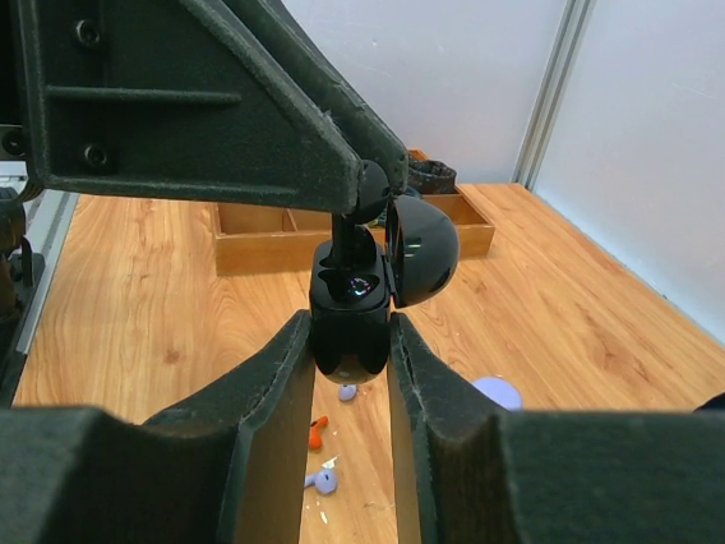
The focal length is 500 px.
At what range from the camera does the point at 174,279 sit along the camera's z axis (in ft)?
1.77

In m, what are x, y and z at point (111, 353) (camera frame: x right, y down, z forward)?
(-0.220, 0.071, 0.441)

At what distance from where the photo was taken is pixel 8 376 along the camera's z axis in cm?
40.6

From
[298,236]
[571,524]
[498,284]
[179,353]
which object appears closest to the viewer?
[571,524]

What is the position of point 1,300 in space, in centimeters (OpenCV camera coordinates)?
(-30.8, 2.4, 42.8)

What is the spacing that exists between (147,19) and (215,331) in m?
0.39

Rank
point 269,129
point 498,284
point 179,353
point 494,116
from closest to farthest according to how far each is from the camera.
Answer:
1. point 269,129
2. point 179,353
3. point 498,284
4. point 494,116

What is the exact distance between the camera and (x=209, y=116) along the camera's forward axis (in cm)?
11.4

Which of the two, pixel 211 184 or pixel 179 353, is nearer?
pixel 211 184

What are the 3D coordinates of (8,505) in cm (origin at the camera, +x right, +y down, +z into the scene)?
(-2.2, 1.4, 3.1)

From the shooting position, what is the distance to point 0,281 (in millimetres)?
420

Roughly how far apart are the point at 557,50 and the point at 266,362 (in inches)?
33.96

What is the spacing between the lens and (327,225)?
0.65 metres

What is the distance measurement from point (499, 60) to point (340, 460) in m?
0.68

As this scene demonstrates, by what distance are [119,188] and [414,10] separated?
2.292 feet

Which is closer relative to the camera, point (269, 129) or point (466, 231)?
point (269, 129)

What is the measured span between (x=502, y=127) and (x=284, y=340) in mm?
834

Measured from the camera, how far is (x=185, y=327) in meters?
0.48

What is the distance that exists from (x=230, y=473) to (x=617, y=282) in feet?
2.27

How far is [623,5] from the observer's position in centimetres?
68.3

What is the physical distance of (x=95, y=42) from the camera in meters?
0.12

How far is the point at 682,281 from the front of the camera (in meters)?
0.64

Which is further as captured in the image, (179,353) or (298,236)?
(298,236)
